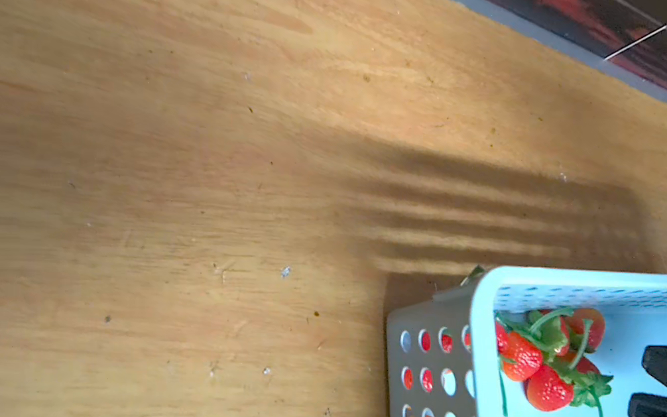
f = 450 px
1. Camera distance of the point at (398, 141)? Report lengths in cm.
Roughly 27.1 centimeters.
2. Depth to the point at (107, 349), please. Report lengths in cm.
18.0 centimeters, roughly.
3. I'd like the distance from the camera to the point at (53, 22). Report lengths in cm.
20.1 centimeters, roughly.
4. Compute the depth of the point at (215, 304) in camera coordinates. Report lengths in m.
0.201 meters or so.
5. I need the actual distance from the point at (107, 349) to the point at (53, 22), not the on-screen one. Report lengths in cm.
Approximately 13.7 centimeters.
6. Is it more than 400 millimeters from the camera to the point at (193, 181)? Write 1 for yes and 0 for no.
0
